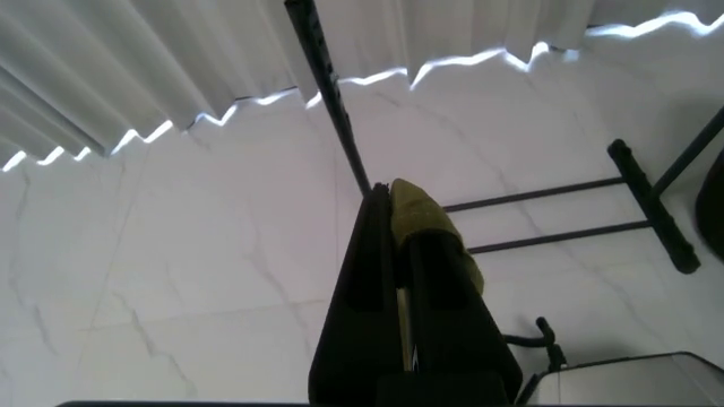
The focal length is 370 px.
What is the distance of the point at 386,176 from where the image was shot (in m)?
1.198

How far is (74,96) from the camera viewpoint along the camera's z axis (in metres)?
1.348

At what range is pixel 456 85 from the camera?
1.363 metres

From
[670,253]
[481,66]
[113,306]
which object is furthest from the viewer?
[481,66]

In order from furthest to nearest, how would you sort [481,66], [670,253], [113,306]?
[481,66]
[113,306]
[670,253]

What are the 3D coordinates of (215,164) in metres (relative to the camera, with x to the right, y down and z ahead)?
(-0.558, -0.156, 1.400)

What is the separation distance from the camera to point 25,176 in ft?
5.141

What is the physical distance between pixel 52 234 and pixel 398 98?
1414mm

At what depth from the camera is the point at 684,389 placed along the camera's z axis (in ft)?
1.878

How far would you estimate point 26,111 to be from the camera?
136.0 centimetres

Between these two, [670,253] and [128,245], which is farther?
[128,245]

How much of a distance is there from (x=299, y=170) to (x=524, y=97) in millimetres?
829

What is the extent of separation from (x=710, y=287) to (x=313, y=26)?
1.059m

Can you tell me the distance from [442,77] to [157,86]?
1079mm

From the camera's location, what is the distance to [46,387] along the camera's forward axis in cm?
105.0

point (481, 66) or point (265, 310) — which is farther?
point (481, 66)

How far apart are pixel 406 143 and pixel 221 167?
70.2cm

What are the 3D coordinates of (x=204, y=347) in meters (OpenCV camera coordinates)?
(-0.446, 0.407, 1.032)

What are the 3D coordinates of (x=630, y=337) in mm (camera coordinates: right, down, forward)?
(628, 309, 844)

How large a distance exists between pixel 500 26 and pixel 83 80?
151.6 cm

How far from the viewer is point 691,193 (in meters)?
0.970

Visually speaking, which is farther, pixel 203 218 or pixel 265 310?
pixel 203 218

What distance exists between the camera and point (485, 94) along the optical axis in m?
1.313
